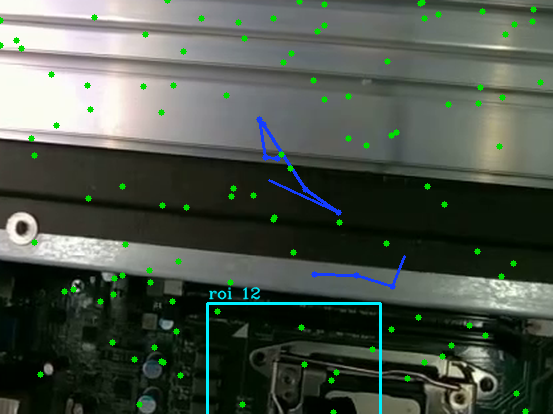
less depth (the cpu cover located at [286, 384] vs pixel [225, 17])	the cpu cover located at [286, 384]
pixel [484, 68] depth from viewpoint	10.0 in
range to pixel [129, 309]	9.0 in
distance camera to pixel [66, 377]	9.0 in
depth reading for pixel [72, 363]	9.0 in
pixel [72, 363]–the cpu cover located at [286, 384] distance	3.7 in
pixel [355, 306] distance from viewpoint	8.8 in
